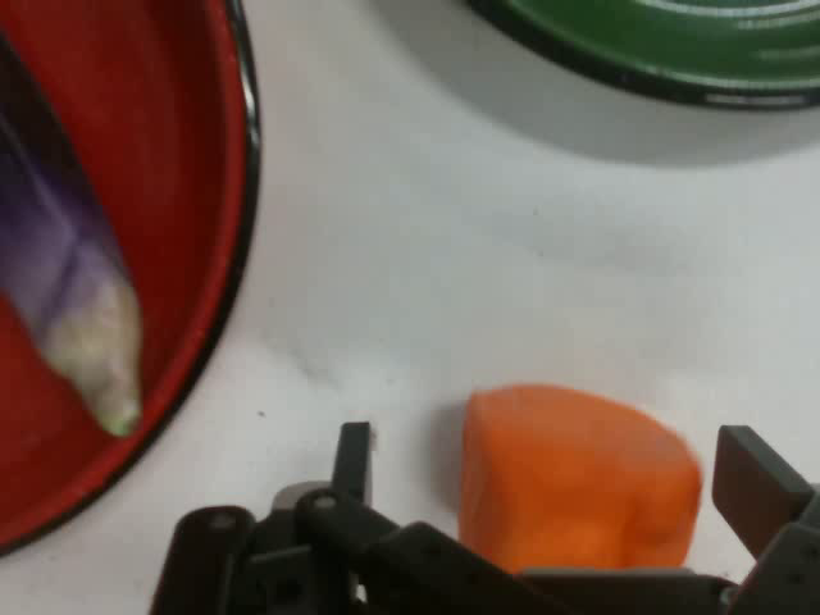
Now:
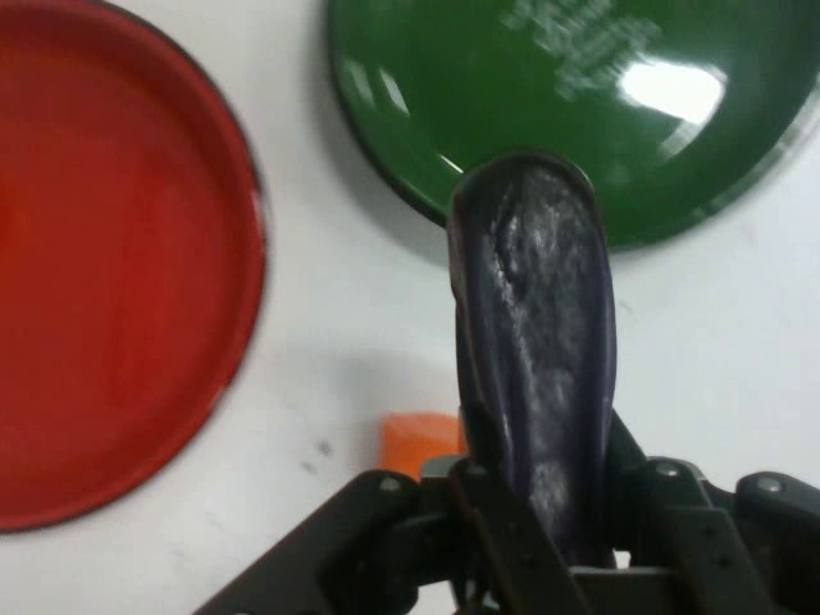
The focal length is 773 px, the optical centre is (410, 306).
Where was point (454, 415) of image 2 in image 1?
[551, 386]
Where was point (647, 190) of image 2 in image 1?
out of view
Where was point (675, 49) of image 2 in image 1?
out of view
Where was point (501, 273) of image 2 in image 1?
out of view
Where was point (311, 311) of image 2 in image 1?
[323, 229]
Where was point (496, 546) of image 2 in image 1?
on the gripper
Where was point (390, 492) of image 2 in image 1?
on the gripper
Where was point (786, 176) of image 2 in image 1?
out of view
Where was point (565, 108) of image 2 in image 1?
out of view
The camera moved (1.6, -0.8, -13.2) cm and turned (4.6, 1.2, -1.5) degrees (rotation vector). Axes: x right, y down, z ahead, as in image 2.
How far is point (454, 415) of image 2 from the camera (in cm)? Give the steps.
Same point in image 1: (551, 386)
Lens distortion: small
Without the rotation = (551, 386) rotated by (-4.6, -1.2, 1.5) degrees = (533, 452)
Disparity in x = 533 - 454 = 79 px
Pixels from centre = 533 - 410 = 123 px
Depth = (focal length * move right - pixels from centre * move ahead) / disparity = (773 * 1.6 - 123 * (-13.2)) / 79 = (1236.8 - (-1623.6)) / 79 = 2860.4 / 79 = 36.2 cm
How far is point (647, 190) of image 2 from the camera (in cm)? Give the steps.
Same point in image 1: out of view, so can't triangulate
Depth by eye ≈ 35.1 cm
